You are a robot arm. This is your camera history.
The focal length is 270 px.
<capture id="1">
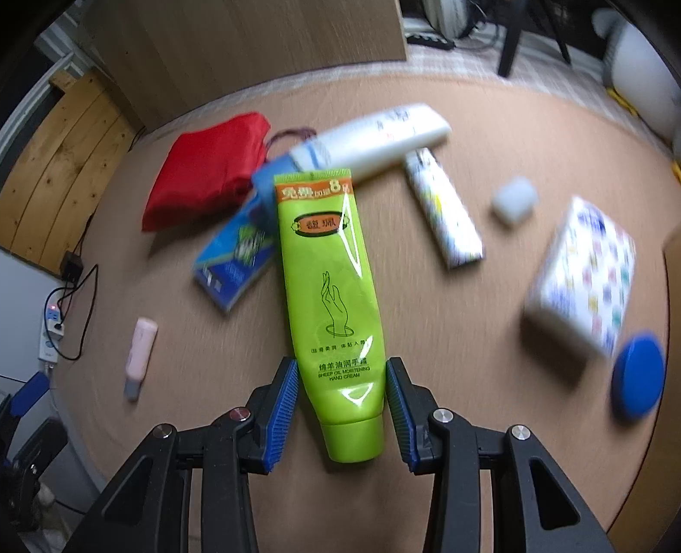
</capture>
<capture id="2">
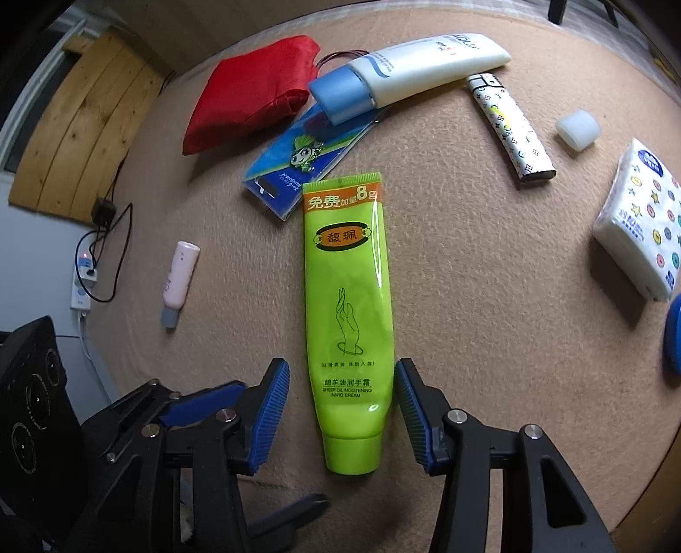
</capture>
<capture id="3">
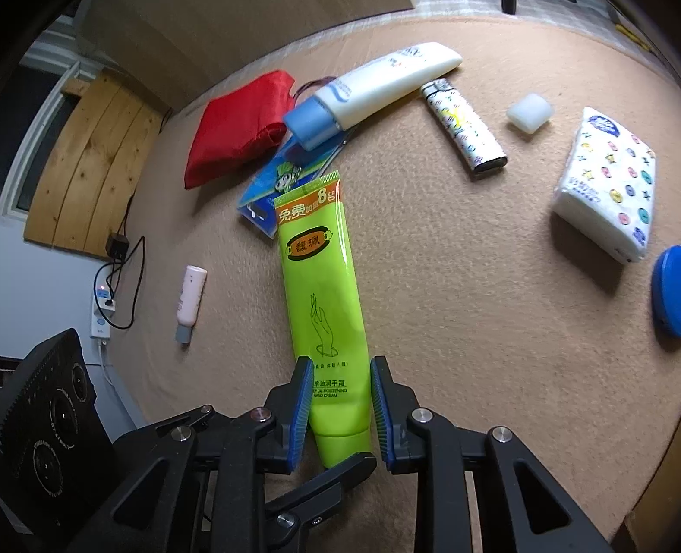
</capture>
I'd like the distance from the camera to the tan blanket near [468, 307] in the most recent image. 12.0cm.
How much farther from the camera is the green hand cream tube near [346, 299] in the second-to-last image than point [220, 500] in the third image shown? 8.5cm.
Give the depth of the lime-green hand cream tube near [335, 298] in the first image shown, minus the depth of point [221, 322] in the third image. -8.4cm.
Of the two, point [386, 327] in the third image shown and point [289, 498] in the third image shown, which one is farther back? Point [386, 327] in the third image shown.
